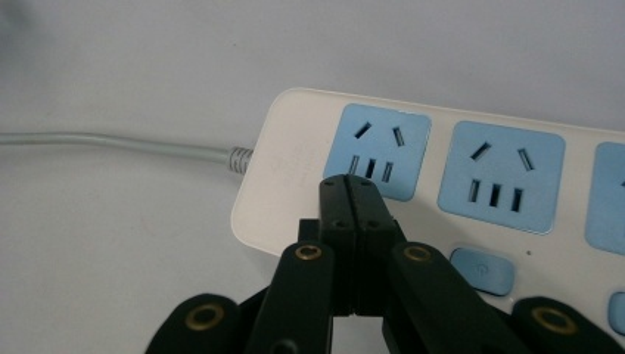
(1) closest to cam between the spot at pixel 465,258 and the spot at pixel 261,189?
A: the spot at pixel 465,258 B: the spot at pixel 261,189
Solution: A
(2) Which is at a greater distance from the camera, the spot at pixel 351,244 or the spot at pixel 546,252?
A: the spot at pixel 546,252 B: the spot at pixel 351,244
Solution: A
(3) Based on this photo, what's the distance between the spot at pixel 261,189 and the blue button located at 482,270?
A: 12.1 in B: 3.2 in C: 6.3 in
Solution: B
